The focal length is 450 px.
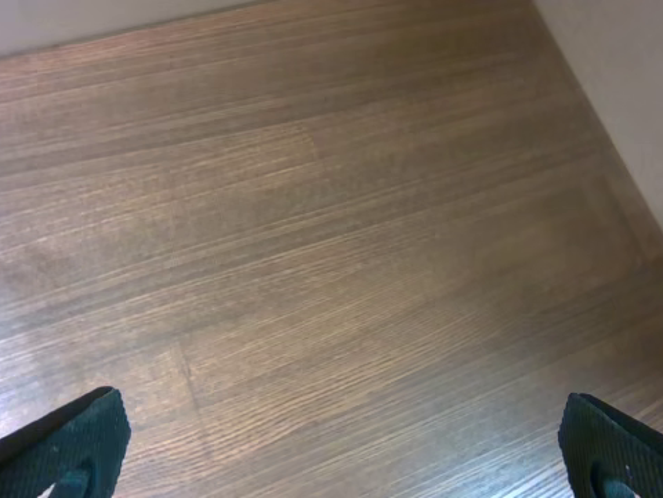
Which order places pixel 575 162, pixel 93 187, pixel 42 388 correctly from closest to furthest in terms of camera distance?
1. pixel 42 388
2. pixel 93 187
3. pixel 575 162

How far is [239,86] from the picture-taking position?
0.425 metres

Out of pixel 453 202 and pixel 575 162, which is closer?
pixel 453 202

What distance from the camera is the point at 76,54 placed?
0.405 metres

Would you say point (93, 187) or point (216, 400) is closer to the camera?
point (216, 400)

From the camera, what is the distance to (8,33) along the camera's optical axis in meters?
0.380

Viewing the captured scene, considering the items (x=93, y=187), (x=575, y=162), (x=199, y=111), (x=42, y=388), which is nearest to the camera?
(x=42, y=388)

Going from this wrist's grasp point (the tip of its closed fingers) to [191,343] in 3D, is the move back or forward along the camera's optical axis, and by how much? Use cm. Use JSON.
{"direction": "forward", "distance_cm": 26.6}

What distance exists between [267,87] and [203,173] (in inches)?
4.18

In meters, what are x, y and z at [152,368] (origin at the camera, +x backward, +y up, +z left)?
(-0.351, -0.093, 0.139)

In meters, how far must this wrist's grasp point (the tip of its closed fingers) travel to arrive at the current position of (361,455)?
0.298

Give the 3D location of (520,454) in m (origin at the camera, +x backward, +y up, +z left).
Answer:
(-0.382, -0.178, -0.164)

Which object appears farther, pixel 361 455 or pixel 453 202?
pixel 453 202

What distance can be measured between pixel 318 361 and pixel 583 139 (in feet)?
1.220

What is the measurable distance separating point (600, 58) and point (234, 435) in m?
0.516

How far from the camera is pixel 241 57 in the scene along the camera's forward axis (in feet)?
1.419

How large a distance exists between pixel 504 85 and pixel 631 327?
0.920ft

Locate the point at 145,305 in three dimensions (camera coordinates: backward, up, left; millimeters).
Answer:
(-362, -45, 148)

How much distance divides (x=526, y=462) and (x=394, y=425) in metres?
0.123

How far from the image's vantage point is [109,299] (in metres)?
0.359

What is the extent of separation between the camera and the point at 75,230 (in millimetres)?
368

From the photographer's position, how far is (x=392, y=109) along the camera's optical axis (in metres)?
0.446

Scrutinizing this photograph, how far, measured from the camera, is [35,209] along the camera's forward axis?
14.42 inches

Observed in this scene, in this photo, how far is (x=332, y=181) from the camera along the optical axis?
1.364ft

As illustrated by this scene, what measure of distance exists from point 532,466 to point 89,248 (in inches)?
16.38

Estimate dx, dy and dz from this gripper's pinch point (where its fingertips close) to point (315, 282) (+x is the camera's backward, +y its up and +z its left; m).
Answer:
(-0.295, 0.005, 0.016)

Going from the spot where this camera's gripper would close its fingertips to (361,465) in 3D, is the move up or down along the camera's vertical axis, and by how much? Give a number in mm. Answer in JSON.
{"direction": "down", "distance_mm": 139}
